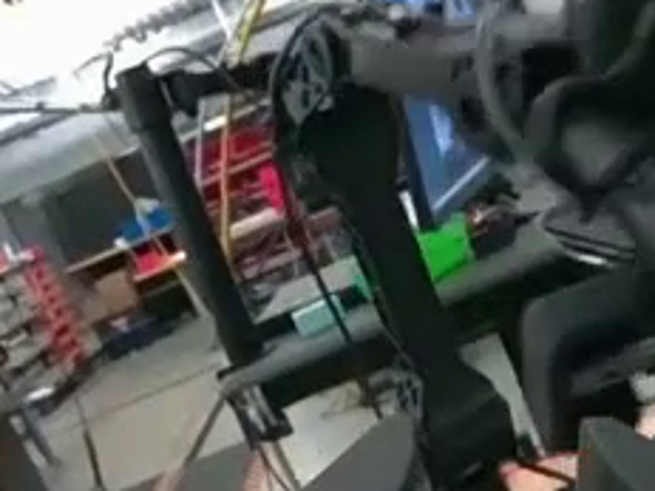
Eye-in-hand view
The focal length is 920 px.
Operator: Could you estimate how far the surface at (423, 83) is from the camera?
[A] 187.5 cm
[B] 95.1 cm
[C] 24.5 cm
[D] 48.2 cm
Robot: D
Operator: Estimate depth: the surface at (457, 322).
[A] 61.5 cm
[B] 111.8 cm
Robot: B
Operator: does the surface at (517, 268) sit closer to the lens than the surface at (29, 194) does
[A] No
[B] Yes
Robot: B
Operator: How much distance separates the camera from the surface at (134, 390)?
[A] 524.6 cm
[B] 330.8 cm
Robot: A
